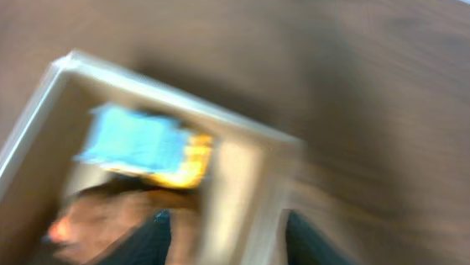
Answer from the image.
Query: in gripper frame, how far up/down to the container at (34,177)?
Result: Down 5.5 cm
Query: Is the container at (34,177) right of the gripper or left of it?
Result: Left
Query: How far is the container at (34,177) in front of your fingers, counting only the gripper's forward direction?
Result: Approximately 11.1 cm
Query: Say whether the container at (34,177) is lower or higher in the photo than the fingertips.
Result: Higher
